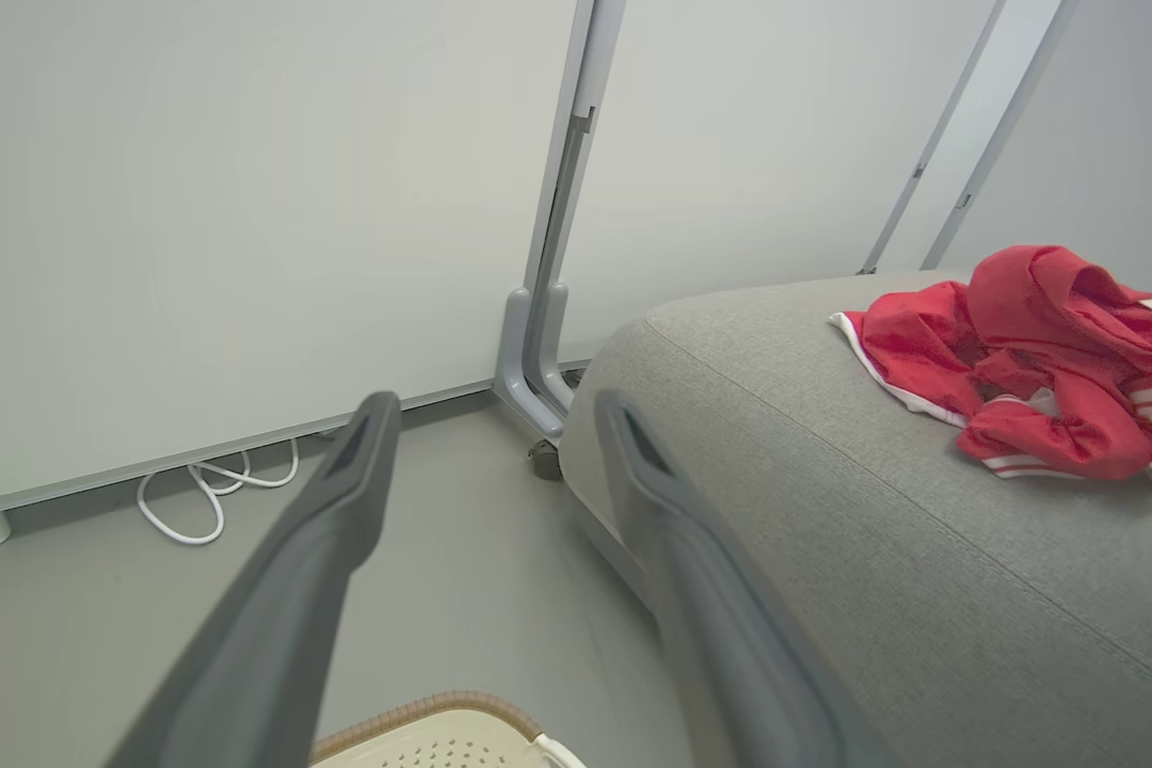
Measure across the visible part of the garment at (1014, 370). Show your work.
Real size: about 16.8 cm
Edges: (1007, 477), (1023, 245)
Size in the image = sqrt((1023 - 1007)^2 + (477 - 245)^2) = 233 px
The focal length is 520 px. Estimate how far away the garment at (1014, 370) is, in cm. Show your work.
Distance = focal length * real size / size in the image = 520 * 16.8 / 233 = 37.5 cm
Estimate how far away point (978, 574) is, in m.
0.314
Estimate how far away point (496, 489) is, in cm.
77.6
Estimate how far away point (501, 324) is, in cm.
82.4
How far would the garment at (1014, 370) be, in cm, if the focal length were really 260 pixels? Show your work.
Distance = focal length * real size / size in the image = 260 * 16.8 / 233 = 18.7 cm
